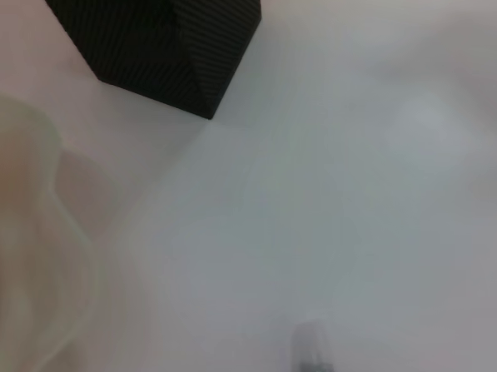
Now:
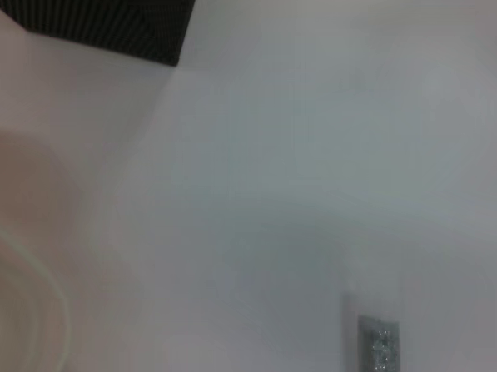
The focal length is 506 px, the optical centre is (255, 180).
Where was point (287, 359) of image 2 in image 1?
[268, 367]
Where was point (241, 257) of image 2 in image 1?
[241, 276]
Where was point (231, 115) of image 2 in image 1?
[248, 161]
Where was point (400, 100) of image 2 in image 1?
[385, 166]
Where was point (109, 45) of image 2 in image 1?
[162, 97]
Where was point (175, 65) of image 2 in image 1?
[210, 118]
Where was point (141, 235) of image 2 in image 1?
[162, 248]
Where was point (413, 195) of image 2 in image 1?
[389, 242]
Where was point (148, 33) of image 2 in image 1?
[195, 88]
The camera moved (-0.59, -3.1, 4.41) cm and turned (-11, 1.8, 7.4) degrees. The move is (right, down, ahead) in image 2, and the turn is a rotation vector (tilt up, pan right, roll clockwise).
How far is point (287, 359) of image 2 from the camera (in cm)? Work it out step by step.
Same point in image 1: (268, 367)
Lens distortion: small
Without the rotation = (268, 367) rotated by (11, -1.8, -7.4) degrees = (269, 261)
Disparity in y = 261 - 359 = -98 px
Pixels from centre = 261 - 180 = 81 px
Depth = (focal length * move down - pixels from centre * move ahead) / disparity = (506 * (-3.1) - 81 * 4.41) / (-98) = (-1568.6 - 357.21) / (-98) = -1925.81 / (-98) = 19.7 cm
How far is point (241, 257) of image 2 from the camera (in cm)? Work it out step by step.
Same point in image 1: (241, 276)
Lens distortion: small
Without the rotation = (241, 276) rotated by (11, -1.8, -7.4) degrees = (232, 180)
Disparity in y = 180 - 257 = -77 px
Pixels from centre = 180 - 180 = 0 px
Depth = (focal length * move down - pixels from centre * move ahead) / disparity = (506 * (-3.1) - 0 * 4.41) / (-77) = (-1568.6 - 0) / (-77) = -1568.6 / (-77) = 20.4 cm
